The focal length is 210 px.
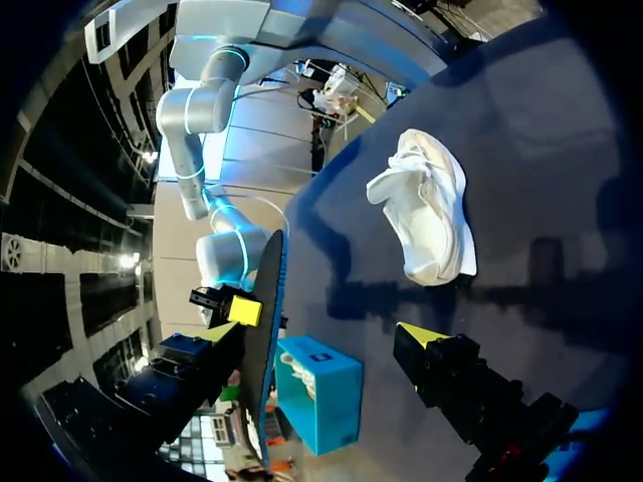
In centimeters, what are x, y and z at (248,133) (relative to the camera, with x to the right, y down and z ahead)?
(-85.2, -135.8, 219.3)

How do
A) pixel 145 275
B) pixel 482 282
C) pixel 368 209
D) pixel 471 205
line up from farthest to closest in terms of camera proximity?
pixel 145 275
pixel 368 209
pixel 471 205
pixel 482 282

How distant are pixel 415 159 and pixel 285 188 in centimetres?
223.0

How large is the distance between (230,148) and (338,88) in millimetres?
1370

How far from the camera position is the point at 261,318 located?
0.534 ft

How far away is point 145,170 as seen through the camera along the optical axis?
3.918m

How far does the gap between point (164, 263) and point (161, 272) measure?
111 millimetres

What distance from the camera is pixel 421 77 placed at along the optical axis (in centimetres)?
53.6

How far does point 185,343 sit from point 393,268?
430mm

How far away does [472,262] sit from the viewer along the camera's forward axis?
26.3cm

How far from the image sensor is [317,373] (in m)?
0.440

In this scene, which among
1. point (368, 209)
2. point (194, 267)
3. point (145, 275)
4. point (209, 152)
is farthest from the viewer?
point (145, 275)

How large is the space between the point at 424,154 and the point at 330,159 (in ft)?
7.345

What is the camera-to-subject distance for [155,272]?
70.56 inches

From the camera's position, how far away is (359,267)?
0.547m

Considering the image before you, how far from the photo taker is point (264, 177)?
226.5 centimetres

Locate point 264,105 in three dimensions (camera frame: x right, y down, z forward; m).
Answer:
(-0.716, -1.828, 2.268)

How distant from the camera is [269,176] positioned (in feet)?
7.520

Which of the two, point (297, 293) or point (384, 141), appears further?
point (297, 293)

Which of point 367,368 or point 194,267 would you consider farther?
point 194,267

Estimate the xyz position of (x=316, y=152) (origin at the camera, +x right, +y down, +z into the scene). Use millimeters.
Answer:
(-34, -1208, 2546)

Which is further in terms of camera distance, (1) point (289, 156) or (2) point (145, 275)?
(2) point (145, 275)

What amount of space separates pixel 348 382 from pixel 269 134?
2.629m
